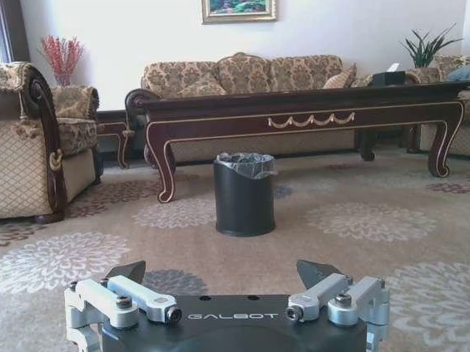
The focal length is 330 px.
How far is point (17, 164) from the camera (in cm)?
137.1
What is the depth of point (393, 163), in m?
2.313
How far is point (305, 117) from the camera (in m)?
1.657
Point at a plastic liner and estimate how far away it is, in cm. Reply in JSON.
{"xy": [254, 166], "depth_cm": 109.5}
